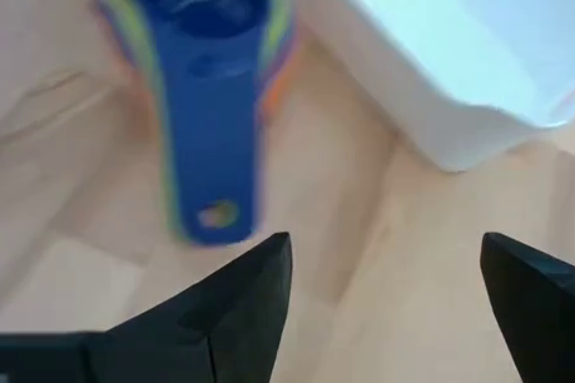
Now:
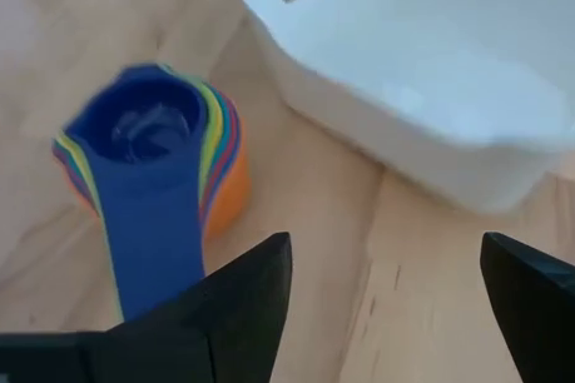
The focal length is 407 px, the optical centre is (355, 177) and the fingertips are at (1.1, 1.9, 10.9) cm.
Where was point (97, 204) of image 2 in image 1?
[148, 73]
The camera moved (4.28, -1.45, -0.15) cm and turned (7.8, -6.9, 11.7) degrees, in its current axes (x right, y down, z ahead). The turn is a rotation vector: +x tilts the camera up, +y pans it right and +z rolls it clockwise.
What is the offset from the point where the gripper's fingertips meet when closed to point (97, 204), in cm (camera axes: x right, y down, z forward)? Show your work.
Match in image 1: (148, 73)
Lens distortion: small
Without the rotation = (148, 73) rotated by (-7.8, 6.9, -11.7) degrees = (199, 170)
Disparity in x = 199 - 97 = 102 px
Pixels from centre = 199 - 355 = -156 px
Depth = (focal length * move right - pixels from centre * move ahead) / disparity = (407 * 4.28 - (-156) * (-0.15)) / 102 = (1741.96 - 23.4) / 102 = 1718.56 / 102 = 16.8 cm
Right of the camera ~ -10.8 cm
Down from the camera ~ 1.1 cm
Offset = (right, down, depth) - fingertips = (-10.8, 1.1, 16.8) - (1.1, 1.9, 10.9) = (-11.9, -0.8, 5.9) cm
Would the fingertips close on that exact spot? no
